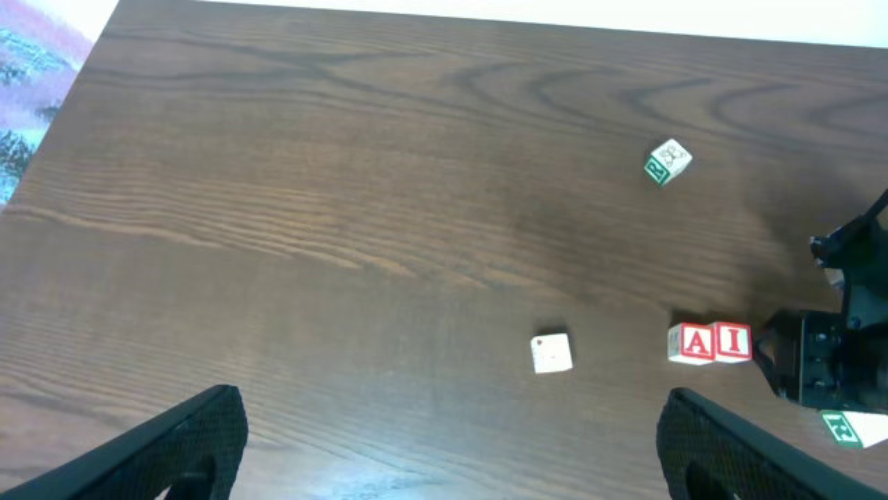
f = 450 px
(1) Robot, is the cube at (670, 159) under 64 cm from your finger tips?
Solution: yes
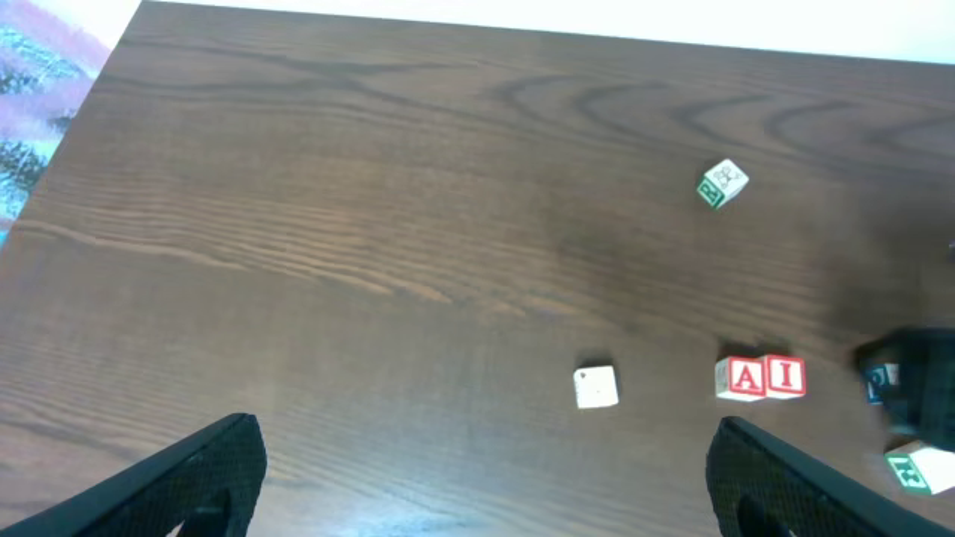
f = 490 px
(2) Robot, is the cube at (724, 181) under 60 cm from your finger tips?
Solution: yes
